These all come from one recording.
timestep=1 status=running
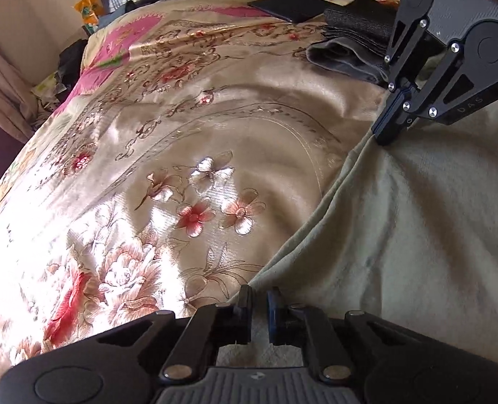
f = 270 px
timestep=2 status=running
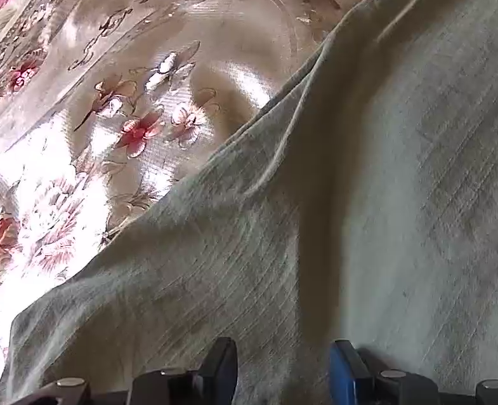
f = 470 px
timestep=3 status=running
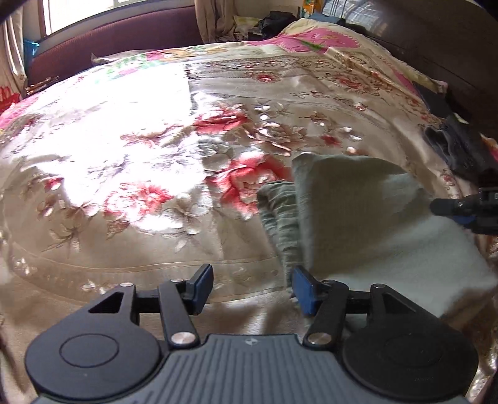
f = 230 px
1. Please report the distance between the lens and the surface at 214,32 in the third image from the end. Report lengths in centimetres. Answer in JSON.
{"value_cm": 54}
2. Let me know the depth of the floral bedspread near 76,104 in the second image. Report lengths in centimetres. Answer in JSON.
{"value_cm": 37}
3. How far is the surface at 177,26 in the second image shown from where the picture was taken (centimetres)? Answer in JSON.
{"value_cm": 36}
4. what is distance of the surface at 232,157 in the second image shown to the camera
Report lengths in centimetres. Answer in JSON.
{"value_cm": 22}
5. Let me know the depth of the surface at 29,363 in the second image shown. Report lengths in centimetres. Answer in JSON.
{"value_cm": 19}
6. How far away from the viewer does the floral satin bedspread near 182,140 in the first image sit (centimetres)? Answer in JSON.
{"value_cm": 32}
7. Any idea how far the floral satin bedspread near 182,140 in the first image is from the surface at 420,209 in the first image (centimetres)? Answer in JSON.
{"value_cm": 27}
